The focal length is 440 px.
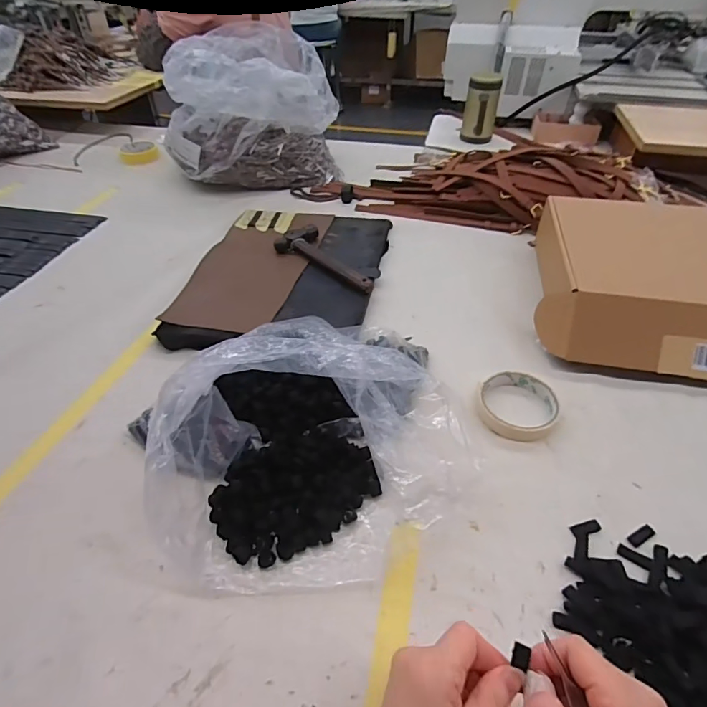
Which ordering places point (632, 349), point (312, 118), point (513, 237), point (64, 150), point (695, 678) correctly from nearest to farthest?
point (695, 678) → point (632, 349) → point (513, 237) → point (312, 118) → point (64, 150)

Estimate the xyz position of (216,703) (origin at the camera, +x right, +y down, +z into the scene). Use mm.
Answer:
(-95, 243, 309)

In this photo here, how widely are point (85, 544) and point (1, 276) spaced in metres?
0.52

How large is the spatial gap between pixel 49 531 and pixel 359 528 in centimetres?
27.8

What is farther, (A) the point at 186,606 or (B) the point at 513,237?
(B) the point at 513,237

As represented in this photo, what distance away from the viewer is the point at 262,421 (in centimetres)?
44.9

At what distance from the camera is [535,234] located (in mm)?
775

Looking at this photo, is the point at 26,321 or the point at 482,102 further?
the point at 482,102

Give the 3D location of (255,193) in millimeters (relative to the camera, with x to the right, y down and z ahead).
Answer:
(-201, -329, 913)

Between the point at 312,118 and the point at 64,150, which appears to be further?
the point at 64,150

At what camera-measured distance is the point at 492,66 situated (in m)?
1.30

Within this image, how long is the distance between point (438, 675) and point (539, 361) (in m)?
0.41

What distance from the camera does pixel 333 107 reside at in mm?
969

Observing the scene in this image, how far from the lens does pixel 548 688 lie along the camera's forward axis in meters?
0.25

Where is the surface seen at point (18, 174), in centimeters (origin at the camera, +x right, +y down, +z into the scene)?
(-73.0, -39.0, 96.9)

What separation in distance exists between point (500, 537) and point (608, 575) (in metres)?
0.09

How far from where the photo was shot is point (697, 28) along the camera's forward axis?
1304 mm

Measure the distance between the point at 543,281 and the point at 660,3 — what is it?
1.30 meters

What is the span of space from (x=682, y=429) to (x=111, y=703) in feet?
1.89

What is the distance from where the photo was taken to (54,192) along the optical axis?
2.940 ft

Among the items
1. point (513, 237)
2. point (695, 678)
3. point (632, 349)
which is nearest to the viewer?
point (695, 678)

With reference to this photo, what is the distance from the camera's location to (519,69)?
4.038 ft

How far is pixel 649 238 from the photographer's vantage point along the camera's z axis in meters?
0.65
